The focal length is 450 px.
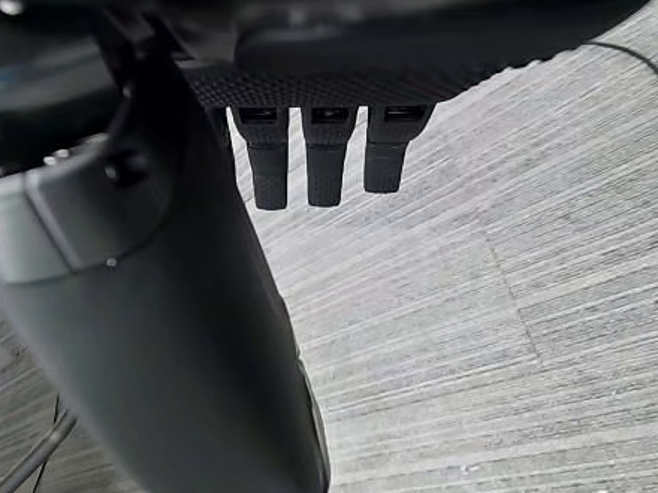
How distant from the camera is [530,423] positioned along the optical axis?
0.612m

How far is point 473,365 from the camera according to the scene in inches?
26.25

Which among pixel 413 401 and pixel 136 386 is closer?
pixel 136 386

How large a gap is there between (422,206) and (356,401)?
13.53 inches

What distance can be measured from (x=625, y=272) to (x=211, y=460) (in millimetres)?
626

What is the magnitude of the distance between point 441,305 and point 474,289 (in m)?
0.056

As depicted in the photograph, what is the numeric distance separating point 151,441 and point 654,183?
65.9 cm

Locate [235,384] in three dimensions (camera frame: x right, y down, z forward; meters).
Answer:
(-0.014, 0.020, 0.066)

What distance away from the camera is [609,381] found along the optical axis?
0.565m

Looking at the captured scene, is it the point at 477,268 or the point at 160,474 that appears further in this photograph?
the point at 477,268

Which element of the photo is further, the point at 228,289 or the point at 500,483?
the point at 500,483

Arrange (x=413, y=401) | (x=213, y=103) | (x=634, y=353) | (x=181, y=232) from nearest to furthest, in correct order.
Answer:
(x=181, y=232) → (x=213, y=103) → (x=634, y=353) → (x=413, y=401)

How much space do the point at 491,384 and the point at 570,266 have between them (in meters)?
0.192

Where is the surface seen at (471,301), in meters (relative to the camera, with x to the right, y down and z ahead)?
(0.208, 0.079, 0.680)

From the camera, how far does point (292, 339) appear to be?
8.3cm

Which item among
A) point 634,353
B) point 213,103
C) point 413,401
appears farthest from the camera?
point 413,401

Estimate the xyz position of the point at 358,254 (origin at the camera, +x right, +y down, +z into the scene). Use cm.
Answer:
(5.1, 1.4, 81.4)

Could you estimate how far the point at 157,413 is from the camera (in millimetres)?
62

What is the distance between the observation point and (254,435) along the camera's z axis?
0.072 metres

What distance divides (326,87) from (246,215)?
0.028m

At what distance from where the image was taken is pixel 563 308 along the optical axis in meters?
0.606

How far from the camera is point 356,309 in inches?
31.48

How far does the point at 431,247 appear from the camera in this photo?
2.393 feet
